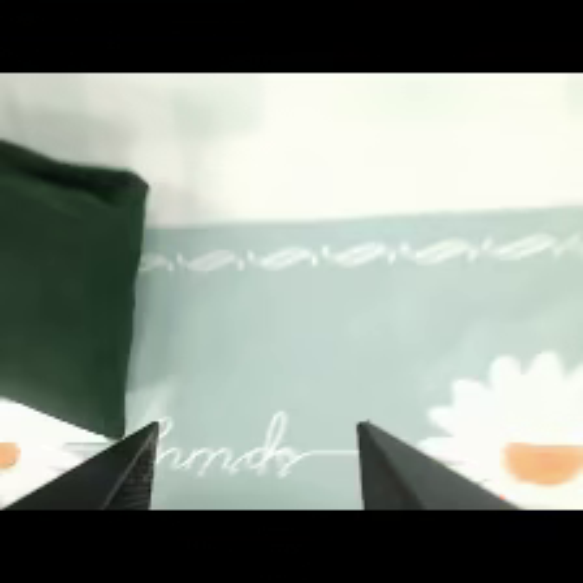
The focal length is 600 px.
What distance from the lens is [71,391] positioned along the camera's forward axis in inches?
12.85

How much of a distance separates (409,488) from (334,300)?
0.159 meters

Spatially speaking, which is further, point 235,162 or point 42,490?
point 235,162

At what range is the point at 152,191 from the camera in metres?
0.293

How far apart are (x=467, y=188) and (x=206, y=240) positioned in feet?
0.409

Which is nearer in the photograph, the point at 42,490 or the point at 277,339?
the point at 42,490

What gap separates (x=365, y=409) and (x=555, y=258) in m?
0.119

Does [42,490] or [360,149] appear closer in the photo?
[42,490]

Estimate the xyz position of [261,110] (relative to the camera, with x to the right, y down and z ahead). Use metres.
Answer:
(0.004, -0.096, 0.269)

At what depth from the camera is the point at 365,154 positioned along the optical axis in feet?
0.887

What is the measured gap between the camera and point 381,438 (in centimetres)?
17.9

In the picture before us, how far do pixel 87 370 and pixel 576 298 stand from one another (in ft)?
0.808

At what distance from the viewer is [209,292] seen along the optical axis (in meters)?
0.309

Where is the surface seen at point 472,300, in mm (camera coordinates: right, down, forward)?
(106, -11, 290)

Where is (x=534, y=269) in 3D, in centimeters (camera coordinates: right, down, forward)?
(13.2, -2.6, 27.9)

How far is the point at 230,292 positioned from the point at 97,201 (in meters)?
0.079

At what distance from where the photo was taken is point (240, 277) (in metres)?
0.303

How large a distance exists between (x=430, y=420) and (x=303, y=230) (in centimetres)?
12.4

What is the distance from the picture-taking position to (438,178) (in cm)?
27.0

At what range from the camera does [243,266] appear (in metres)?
0.300

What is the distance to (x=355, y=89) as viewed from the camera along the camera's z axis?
26.1 cm
